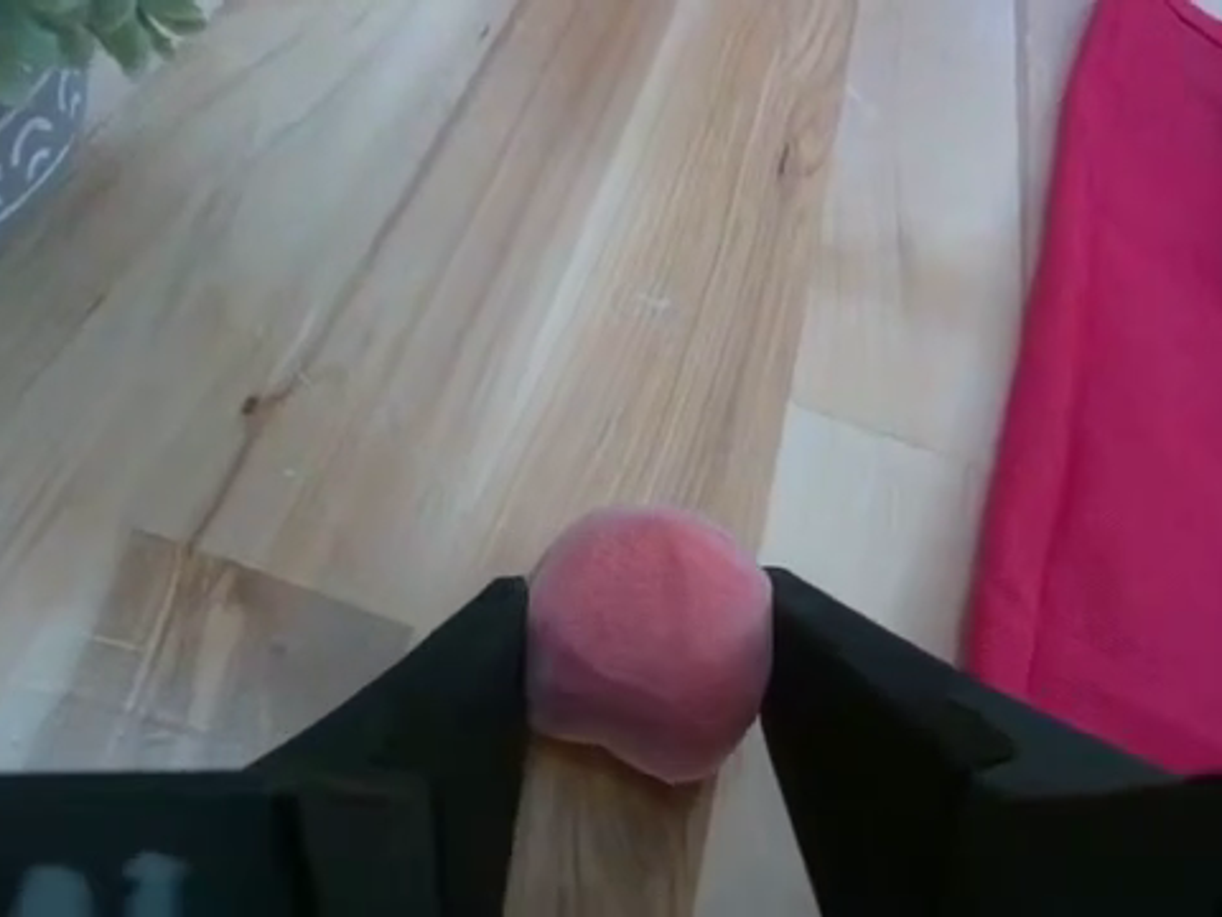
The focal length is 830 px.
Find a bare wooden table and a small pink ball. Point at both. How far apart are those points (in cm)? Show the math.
Bare wooden table: at (375, 304), depth ~ 13.6 cm
Small pink ball: at (647, 635), depth ~ 9.2 cm
Gap across the image ~ 6.1 cm
Depth gap = 13.6 - 9.2 = 4.4 cm
Straight-line distance = sqrt(gap across the image**2 + depth gap**2) = sqrt(6.1**2 + 4.4**2) = 7.5 cm
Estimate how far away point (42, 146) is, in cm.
11.2
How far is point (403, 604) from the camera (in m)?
0.111
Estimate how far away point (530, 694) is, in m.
0.096
